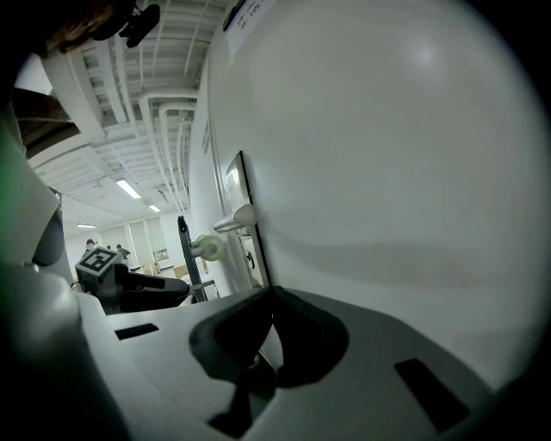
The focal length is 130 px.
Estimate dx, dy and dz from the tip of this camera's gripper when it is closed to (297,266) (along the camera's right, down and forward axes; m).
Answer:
(0.037, 0.005, 0.061)

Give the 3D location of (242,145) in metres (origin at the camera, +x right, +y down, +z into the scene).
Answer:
(-0.060, -0.143, 0.215)

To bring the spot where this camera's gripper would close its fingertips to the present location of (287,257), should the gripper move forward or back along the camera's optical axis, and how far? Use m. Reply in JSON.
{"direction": "forward", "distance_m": 0.075}

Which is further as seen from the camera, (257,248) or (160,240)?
(160,240)

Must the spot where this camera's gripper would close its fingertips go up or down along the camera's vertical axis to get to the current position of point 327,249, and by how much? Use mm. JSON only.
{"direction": "up", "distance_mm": 26}

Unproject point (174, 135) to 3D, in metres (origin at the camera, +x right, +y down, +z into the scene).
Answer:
(-1.265, -1.099, 1.208)

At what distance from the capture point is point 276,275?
21.4 centimetres

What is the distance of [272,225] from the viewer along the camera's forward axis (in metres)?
0.193

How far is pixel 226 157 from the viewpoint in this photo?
0.925ft

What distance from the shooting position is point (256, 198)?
0.213 meters

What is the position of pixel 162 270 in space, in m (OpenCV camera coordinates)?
(-4.514, 1.882, 4.078)

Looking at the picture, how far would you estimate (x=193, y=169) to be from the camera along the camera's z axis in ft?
4.194

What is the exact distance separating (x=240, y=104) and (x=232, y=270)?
61.5 cm

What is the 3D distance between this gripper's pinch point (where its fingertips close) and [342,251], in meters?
0.075

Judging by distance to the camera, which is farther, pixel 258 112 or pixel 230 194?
pixel 230 194

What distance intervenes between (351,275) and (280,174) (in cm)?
13.7

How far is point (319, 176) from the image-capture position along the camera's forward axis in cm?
11.5

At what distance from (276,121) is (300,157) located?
6.5 centimetres

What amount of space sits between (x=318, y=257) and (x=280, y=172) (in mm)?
111

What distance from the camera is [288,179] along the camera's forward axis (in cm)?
14.8

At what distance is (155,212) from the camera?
12.850 feet

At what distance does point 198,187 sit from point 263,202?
1110 mm

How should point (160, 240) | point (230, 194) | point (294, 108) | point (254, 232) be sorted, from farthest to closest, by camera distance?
point (160, 240) > point (230, 194) > point (254, 232) > point (294, 108)

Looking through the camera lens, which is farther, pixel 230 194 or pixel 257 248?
pixel 230 194

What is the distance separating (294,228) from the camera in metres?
0.159

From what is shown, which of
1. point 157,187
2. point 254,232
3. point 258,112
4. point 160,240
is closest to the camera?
point 258,112

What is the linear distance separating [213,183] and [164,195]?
3971 millimetres
